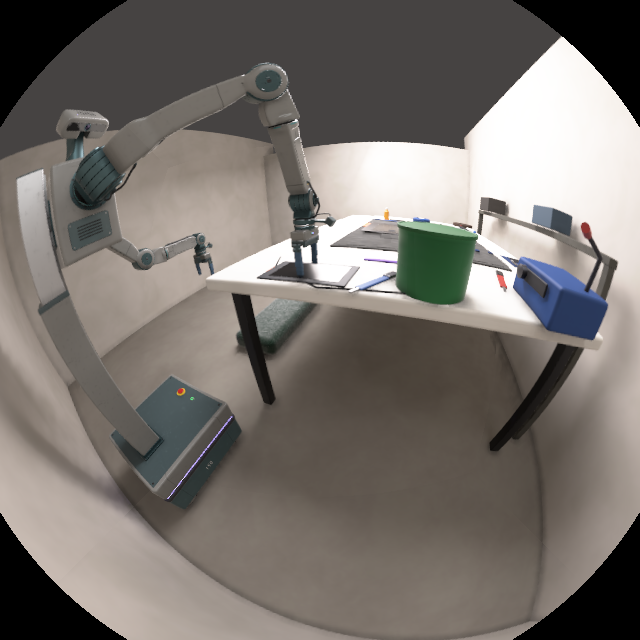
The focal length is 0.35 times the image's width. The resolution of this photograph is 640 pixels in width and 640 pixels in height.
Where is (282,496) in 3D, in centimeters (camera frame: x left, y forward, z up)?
(15.4, 71.7, -72.6)

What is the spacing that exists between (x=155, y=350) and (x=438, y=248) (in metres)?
2.108

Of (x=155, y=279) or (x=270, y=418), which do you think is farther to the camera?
(x=155, y=279)

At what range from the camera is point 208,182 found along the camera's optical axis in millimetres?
2391

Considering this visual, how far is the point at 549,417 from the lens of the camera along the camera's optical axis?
634 mm

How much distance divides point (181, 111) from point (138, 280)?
2.310 m

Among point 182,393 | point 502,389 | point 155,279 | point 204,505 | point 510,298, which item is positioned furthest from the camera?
point 155,279

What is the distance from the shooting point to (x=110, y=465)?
0.667 meters

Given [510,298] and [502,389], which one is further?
[502,389]

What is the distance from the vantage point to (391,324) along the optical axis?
70.26 inches

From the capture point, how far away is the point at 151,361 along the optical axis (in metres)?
1.469

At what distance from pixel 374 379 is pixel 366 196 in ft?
9.626

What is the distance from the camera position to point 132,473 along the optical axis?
26.66 inches

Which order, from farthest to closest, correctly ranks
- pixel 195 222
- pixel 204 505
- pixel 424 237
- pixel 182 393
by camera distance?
1. pixel 195 222
2. pixel 182 393
3. pixel 204 505
4. pixel 424 237

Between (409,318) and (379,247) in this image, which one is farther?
(409,318)

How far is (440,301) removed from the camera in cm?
47.9

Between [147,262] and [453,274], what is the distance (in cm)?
112.5

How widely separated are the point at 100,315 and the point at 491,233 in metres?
4.063

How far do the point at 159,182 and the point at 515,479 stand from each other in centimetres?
374.4

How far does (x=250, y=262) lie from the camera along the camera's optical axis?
864mm

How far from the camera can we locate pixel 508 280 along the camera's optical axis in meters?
0.630

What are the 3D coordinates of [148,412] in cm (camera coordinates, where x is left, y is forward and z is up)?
(79.4, 76.7, -42.8)

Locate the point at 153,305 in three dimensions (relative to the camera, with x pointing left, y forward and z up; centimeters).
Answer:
(190.0, 207.6, 16.5)
